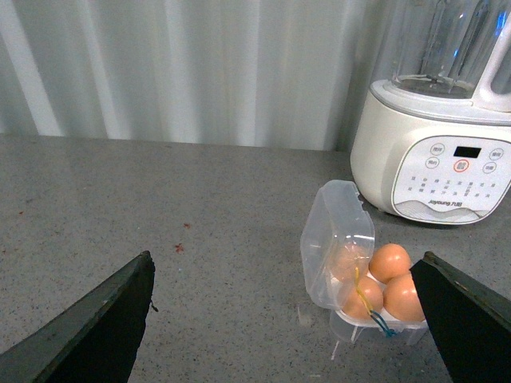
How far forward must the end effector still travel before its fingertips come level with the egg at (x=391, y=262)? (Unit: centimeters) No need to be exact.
18 cm.
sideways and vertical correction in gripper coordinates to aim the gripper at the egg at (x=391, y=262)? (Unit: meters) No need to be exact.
Right 0.13 m, down 0.16 m.
